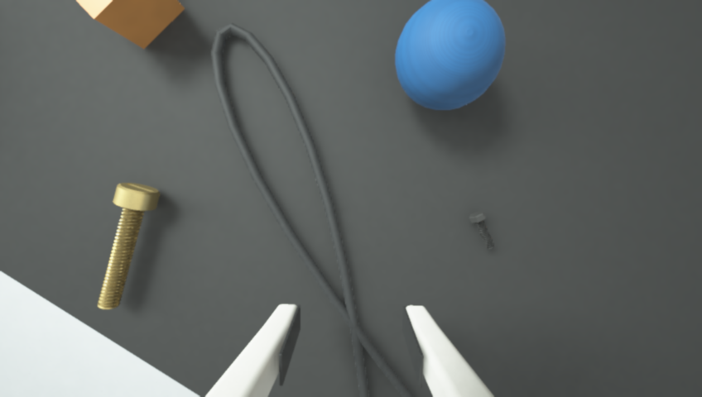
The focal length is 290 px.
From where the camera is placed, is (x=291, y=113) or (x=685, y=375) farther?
(x=685, y=375)

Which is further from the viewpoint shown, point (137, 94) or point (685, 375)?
point (685, 375)

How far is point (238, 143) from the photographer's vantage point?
15.7cm

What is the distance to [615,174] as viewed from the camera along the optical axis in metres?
0.170

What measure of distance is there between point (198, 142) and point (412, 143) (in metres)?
0.122

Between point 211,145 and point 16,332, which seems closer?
point 211,145

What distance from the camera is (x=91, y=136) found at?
0.524 feet

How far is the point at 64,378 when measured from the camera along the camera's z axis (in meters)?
1.067

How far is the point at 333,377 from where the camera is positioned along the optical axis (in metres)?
0.178

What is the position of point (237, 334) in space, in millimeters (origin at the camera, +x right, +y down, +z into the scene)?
(-69, 83, 174)

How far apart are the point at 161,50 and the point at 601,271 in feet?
0.945

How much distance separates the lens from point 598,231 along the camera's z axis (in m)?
0.174

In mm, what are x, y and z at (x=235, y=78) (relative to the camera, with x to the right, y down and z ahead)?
(-64, -67, 159)

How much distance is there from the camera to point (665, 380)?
185 mm

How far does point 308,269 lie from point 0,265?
0.585ft

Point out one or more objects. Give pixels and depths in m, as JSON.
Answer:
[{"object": "bolt", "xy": [126, 238], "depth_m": 0.153}, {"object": "ball", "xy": [449, 53], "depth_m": 0.115}]

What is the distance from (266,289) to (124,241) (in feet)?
0.260

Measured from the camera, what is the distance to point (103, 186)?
163 mm
